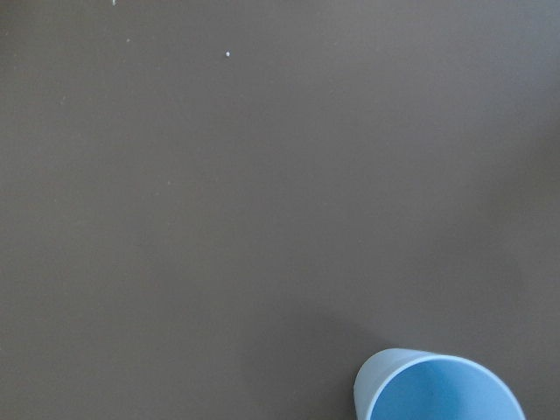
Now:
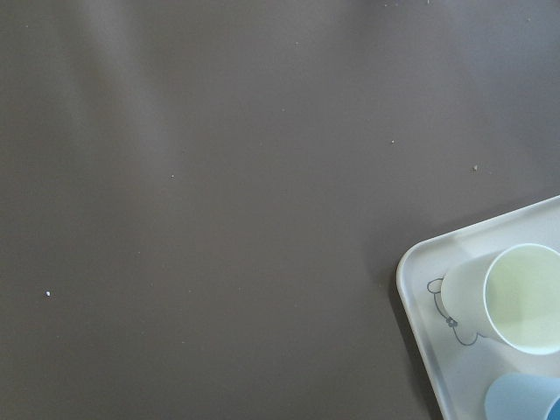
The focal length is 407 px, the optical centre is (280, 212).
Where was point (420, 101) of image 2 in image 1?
out of view
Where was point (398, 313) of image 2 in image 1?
out of view
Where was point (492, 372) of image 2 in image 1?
out of view
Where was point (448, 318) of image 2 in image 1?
out of view
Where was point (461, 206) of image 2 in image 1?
out of view
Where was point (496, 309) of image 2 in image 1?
out of view
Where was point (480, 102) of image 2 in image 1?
out of view
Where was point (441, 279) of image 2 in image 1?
out of view
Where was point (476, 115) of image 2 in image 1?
out of view
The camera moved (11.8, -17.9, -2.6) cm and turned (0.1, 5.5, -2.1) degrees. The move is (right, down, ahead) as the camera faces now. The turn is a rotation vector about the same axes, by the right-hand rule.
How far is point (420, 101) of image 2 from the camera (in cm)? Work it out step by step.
Same point in image 1: out of view, so can't triangulate
Depth ≈ 38.8 cm
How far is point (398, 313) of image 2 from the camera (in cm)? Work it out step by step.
Same point in image 1: out of view, so can't triangulate
Depth ≈ 35.5 cm
